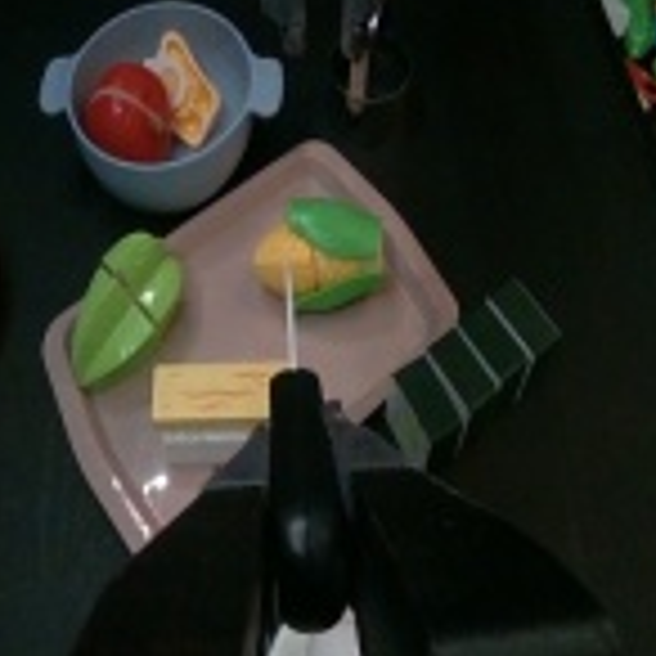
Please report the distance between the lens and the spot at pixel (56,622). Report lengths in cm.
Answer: 35cm.
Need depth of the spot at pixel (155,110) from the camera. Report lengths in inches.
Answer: 18in.
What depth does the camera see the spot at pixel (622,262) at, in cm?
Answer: 46cm.
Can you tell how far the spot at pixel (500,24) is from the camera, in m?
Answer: 0.55m.
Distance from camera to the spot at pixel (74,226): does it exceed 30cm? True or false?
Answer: True.
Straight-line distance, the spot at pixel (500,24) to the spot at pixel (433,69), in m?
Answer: 0.07m.
